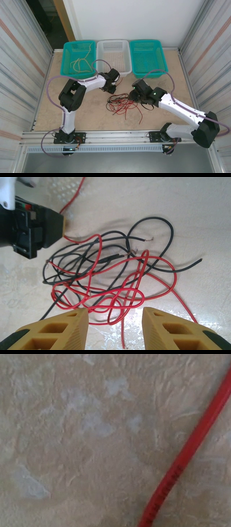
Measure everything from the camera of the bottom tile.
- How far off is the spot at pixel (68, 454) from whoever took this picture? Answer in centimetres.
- 9.1 cm
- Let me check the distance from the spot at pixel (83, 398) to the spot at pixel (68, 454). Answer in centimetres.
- 1.5 cm
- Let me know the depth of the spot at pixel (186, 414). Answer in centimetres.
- 8.4 cm
